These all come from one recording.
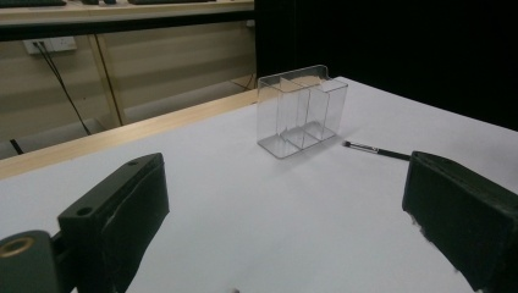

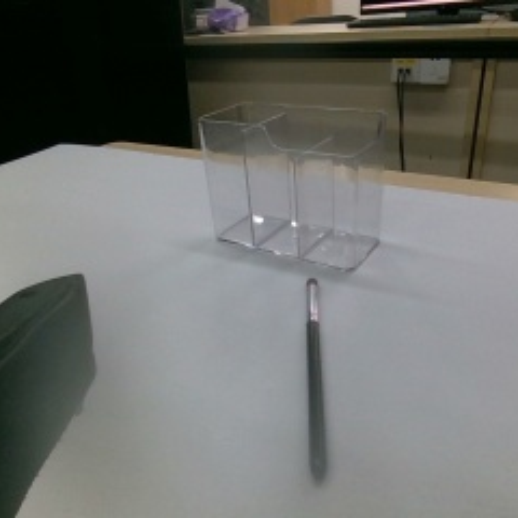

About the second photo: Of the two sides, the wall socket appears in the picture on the right.
